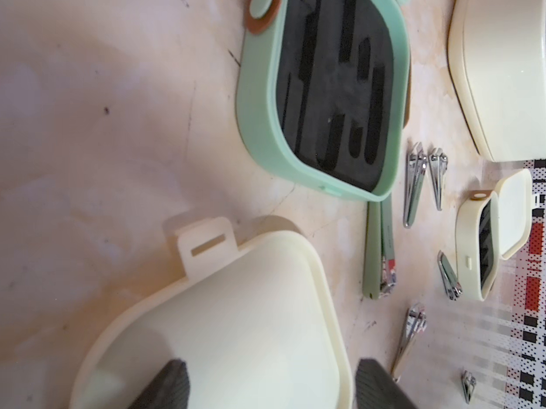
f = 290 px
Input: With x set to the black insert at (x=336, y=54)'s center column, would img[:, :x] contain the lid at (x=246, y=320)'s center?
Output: Yes.
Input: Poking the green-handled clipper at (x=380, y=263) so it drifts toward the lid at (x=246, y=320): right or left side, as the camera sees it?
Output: Right.
